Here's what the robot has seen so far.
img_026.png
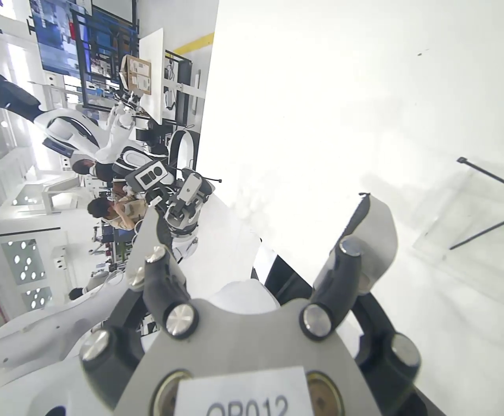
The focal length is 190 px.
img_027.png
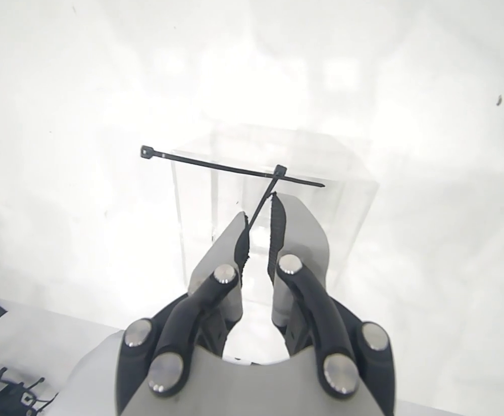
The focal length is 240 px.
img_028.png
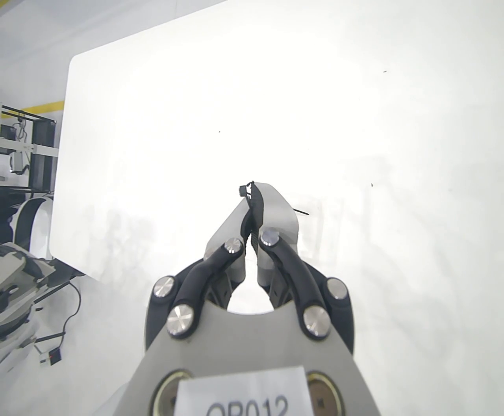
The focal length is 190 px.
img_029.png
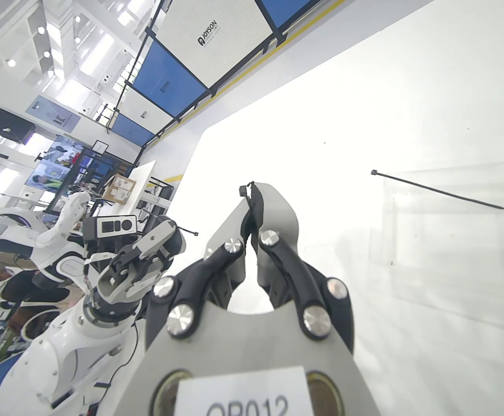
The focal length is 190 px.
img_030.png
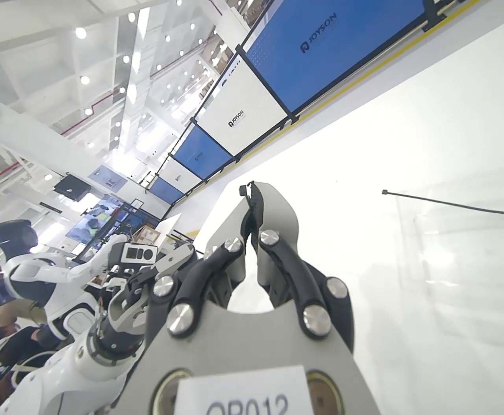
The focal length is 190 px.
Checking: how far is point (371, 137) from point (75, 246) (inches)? roughly 238.9 inches
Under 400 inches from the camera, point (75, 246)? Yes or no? yes
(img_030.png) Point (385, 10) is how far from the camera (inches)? roughly 59.9 inches
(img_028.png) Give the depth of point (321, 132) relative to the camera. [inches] roughly 9.6 inches
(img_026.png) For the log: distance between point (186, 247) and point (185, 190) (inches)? roughly 8.1 inches
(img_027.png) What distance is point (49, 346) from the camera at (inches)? roughly 93.7 inches
